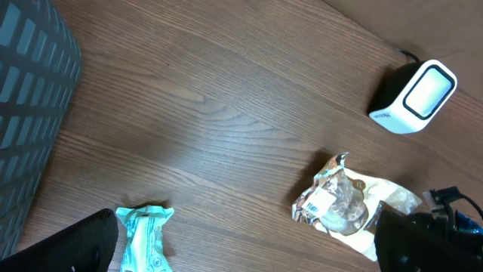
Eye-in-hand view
> As the camera sees it, are both 'the gripper isn't right of the teal packet at (143, 220)' and 'the teal packet at (143, 220) isn't left of the gripper' true?
[A] yes [B] no
[B] no
> After spinning the image a half circle, would the teal packet at (143, 220) lie left or right of centre?
[A] left [B] right
[B] right
